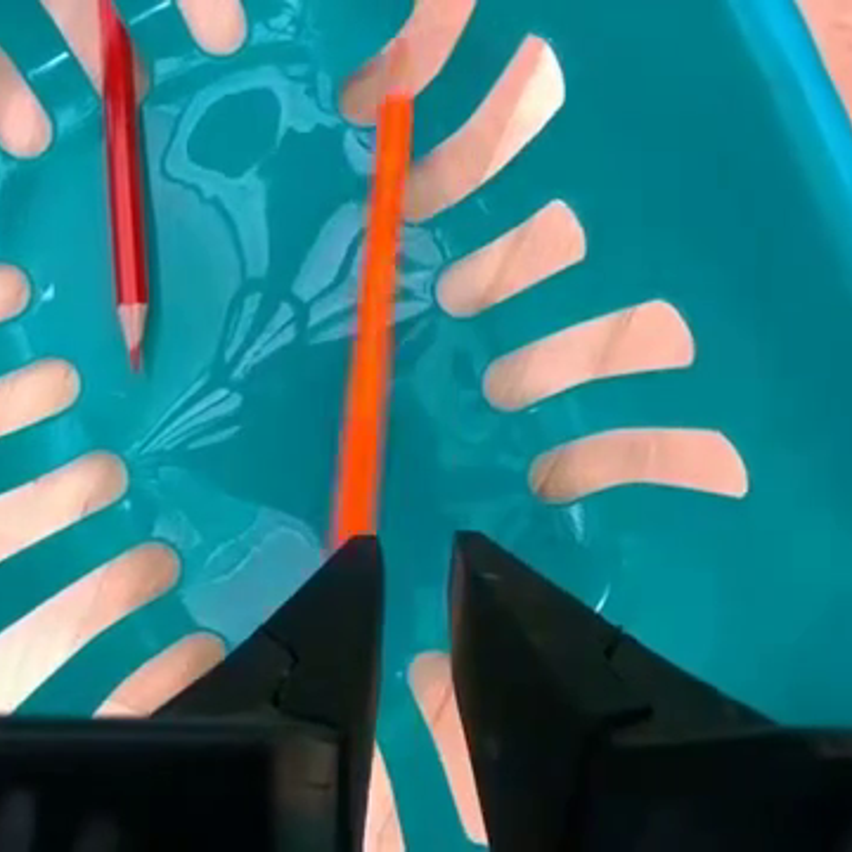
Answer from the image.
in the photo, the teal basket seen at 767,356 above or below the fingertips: above
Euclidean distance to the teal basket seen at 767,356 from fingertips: 6.0 centimetres
